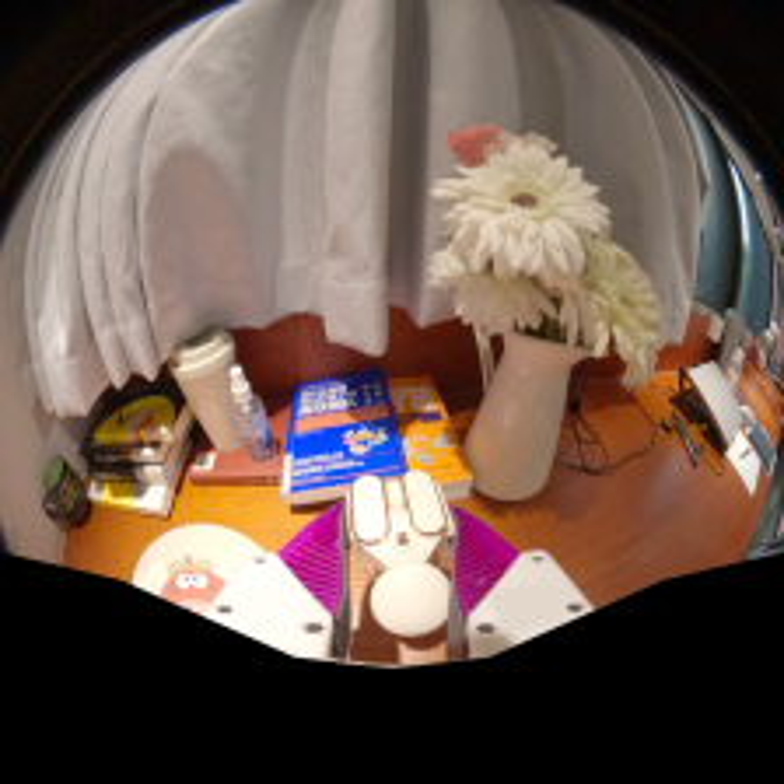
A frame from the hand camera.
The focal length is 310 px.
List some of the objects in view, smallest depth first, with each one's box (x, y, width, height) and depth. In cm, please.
white flower: [434, 136, 175, 148], 14.9 cm
white flower: [581, 238, 81, 150], 17.3 cm
white flower: [430, 248, 126, 84], 20.7 cm
white plate: [133, 525, 133, 87], 25.4 cm
beige coffee cup: [168, 329, 74, 123], 29.2 cm
white vase: [466, 332, 126, 168], 31.1 cm
clear spray bottle: [231, 364, 45, 98], 32.6 cm
red book: [186, 406, 104, 80], 35.8 cm
blue book: [280, 368, 126, 136], 38.1 cm
orange book: [388, 374, 84, 126], 39.4 cm
black cable: [556, 364, 102, 112], 43.7 cm

